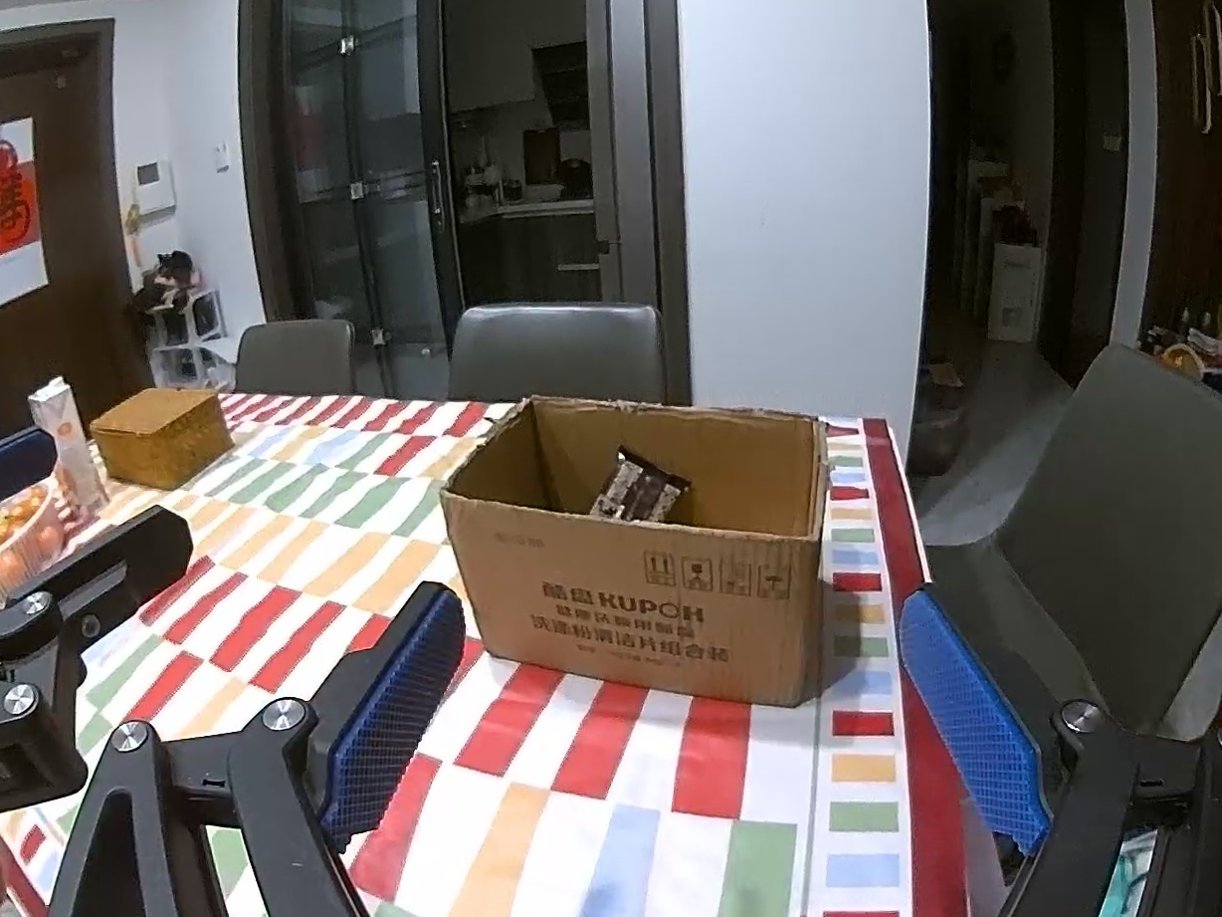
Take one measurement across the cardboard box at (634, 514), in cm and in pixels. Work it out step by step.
True span ≈ 20.2 cm
Edges: (624, 682), (641, 405)
Span in the image = sqrt((641 - 624)^2 + (682 - 405)^2) = 278 px
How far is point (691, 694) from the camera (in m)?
0.384
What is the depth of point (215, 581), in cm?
47.4
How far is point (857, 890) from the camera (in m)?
0.244
